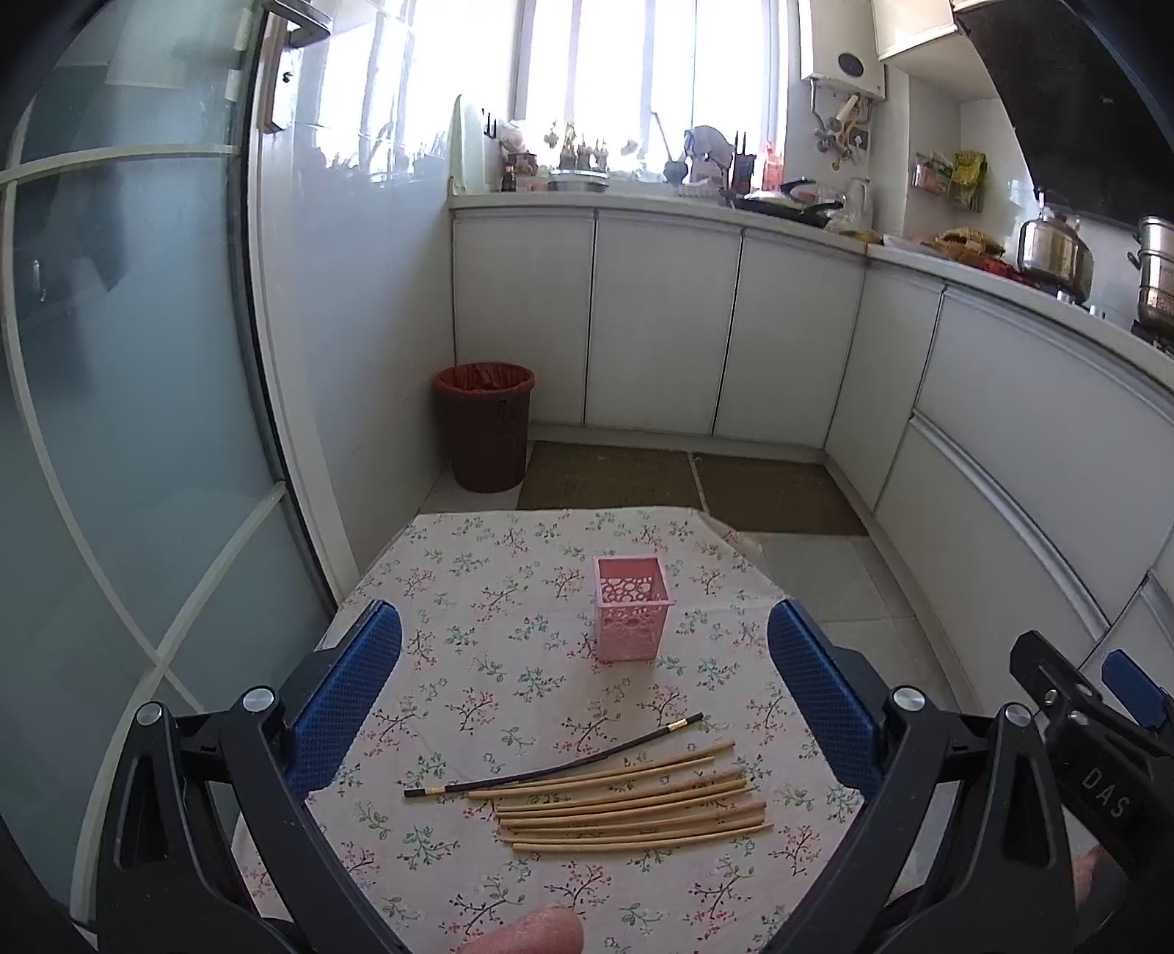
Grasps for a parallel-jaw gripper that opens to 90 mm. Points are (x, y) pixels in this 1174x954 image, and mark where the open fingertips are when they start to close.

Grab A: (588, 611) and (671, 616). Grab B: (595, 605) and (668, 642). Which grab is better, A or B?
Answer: A

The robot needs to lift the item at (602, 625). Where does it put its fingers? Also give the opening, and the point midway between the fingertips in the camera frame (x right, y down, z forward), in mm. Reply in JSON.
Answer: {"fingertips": [[587, 608], [671, 616]], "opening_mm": 89, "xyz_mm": [44, 140, 461]}

